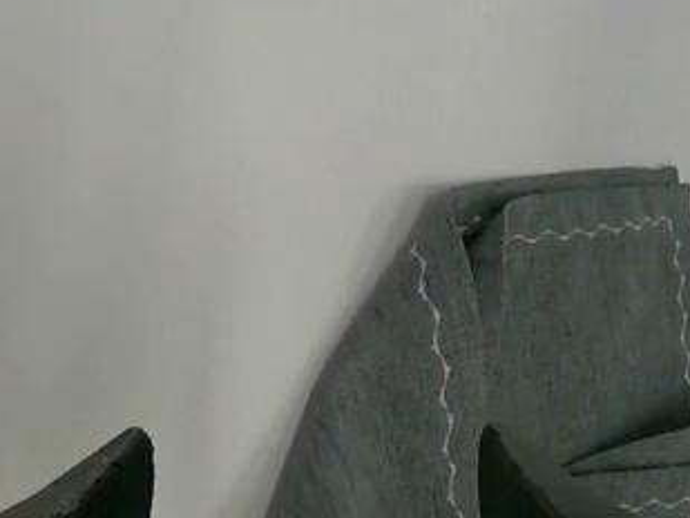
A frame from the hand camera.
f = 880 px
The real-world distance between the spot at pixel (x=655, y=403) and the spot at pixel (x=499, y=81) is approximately 19.5 cm.
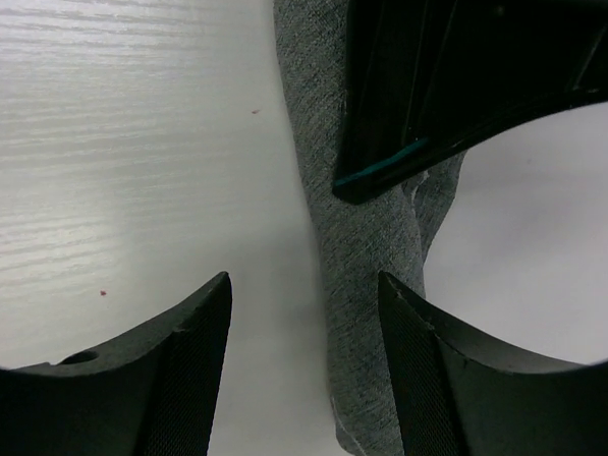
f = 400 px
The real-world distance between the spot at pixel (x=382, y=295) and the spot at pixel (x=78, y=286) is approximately 11.8 cm.
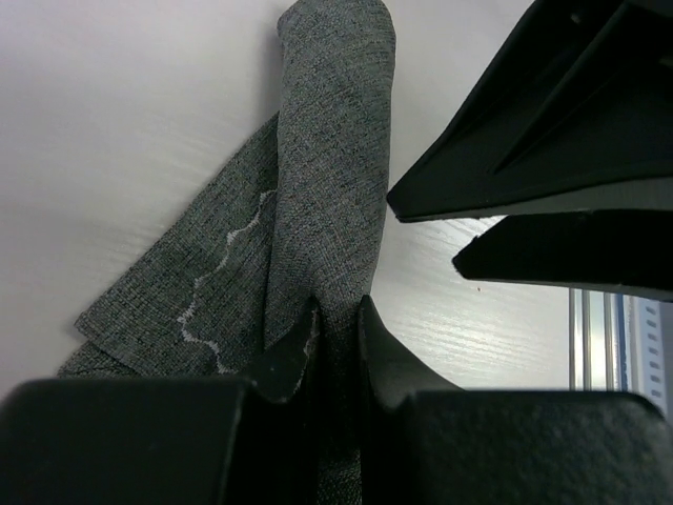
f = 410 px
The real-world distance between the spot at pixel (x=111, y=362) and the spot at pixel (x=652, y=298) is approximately 17.7 cm.
